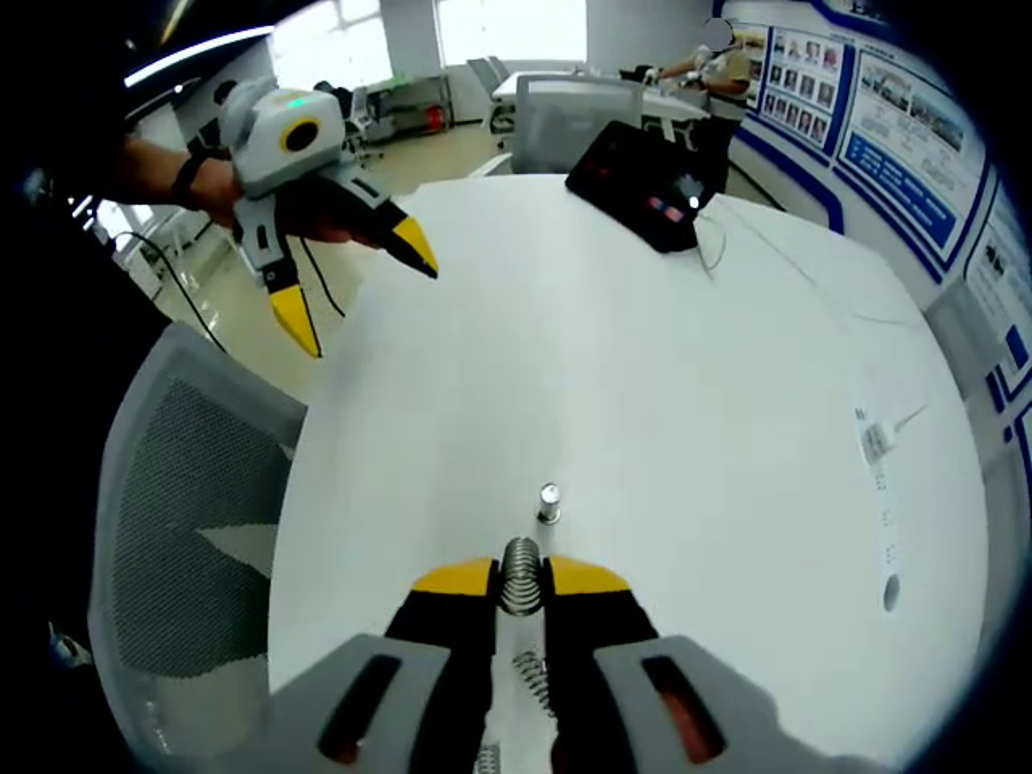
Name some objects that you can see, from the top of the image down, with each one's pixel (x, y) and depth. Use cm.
1. black electronic device: [650, 184]; 36.4 cm
2. small metal cylinder: [550, 497]; 17.5 cm

